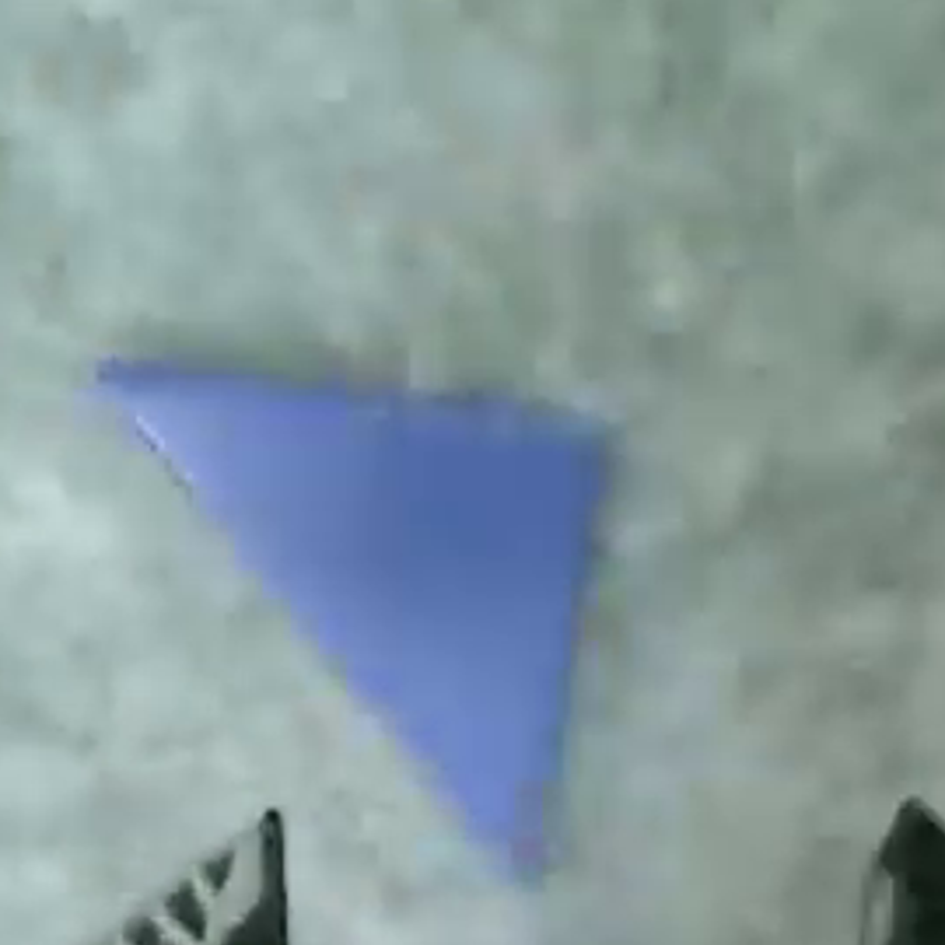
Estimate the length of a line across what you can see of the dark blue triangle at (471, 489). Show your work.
Actual size: about 3.4 cm
Edge pixels: (303, 631), (563, 413)
Size in pixels = sqrt((563 - 303)^2 + (631 - 413)^2) = 339 px
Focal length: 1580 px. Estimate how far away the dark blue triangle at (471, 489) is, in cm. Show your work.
Distance = focal length * actual size / size in pixels = 1580 * 3.4 / 339 = 15.8 cm
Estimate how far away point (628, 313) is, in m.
0.151
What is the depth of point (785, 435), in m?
0.156
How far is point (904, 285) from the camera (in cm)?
15.2
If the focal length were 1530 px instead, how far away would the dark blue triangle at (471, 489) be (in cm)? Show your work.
Distance = focal length * actual size / size in pixels = 1530 * 3.4 / 339 = 15.3 cm
